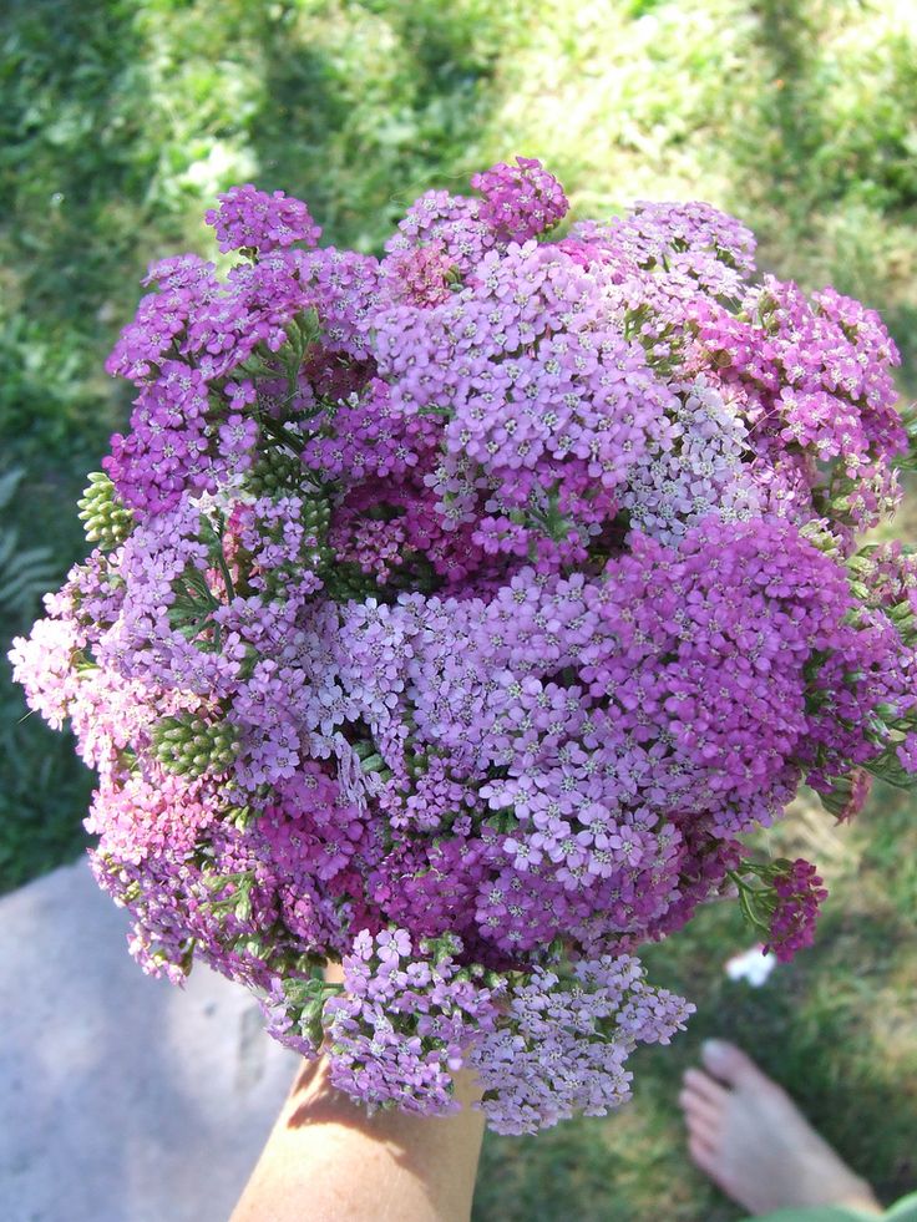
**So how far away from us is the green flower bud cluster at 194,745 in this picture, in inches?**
17.9 inches

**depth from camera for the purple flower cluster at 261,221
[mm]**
475 millimetres

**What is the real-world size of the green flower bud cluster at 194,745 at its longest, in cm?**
2.2 centimetres

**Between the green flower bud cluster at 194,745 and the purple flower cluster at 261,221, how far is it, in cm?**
13.9 centimetres

